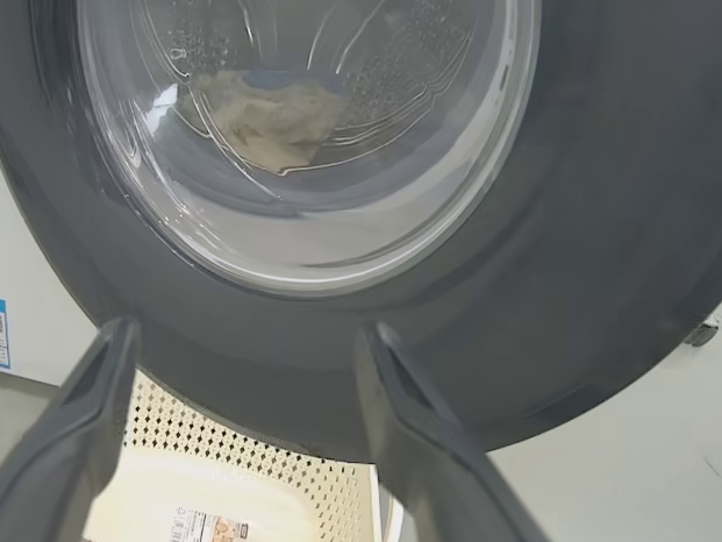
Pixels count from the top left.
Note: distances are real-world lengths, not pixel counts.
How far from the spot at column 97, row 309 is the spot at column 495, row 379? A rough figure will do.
301mm
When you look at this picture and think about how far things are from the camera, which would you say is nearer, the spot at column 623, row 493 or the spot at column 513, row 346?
the spot at column 513, row 346
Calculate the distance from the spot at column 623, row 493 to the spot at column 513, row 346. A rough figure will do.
660mm
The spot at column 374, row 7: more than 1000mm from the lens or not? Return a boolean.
false
